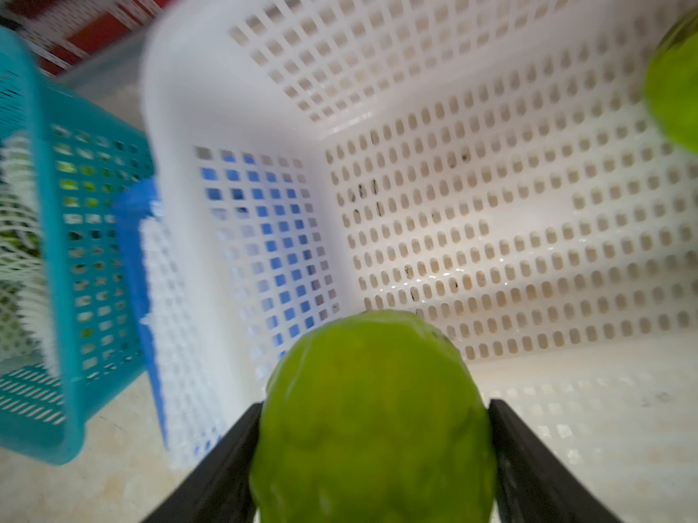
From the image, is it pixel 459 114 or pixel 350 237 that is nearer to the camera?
pixel 459 114

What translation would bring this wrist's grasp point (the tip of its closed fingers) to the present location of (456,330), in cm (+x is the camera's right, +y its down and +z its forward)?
(7.0, -0.3, 11.2)

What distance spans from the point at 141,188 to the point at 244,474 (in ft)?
0.677

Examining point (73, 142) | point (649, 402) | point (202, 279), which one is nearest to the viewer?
point (202, 279)

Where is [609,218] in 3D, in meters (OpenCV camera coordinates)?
(0.159, -0.024, 0.166)

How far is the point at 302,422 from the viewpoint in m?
0.072

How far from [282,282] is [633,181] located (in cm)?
21.7

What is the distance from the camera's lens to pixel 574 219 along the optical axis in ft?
0.569

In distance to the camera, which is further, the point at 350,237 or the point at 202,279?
the point at 350,237

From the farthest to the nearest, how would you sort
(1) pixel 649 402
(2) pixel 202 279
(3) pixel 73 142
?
(3) pixel 73 142
(1) pixel 649 402
(2) pixel 202 279

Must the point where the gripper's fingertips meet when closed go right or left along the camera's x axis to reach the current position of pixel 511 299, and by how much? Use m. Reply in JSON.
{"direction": "right", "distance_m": 0.103}

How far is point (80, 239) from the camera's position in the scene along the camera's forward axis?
0.679 ft

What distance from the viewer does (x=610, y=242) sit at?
0.550 ft

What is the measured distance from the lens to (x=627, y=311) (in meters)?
0.168

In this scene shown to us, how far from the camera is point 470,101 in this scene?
188 millimetres

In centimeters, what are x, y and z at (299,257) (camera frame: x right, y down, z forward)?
(-3.1, -0.3, 19.8)

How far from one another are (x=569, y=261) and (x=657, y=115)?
82mm

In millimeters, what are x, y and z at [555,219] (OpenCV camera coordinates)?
(132, -25, 177)

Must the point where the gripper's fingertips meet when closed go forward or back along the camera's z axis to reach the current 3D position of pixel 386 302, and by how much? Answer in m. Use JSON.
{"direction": "forward", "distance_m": 0.128}

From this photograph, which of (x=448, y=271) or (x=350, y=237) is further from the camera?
(x=350, y=237)

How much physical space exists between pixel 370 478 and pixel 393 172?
0.595ft

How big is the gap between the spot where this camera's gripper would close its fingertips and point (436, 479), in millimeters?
32

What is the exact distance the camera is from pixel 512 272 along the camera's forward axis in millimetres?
192

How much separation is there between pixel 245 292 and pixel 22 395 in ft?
0.831

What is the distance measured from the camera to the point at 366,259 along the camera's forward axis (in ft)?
0.741

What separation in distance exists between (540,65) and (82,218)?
1.007 feet

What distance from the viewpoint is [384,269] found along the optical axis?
0.724ft
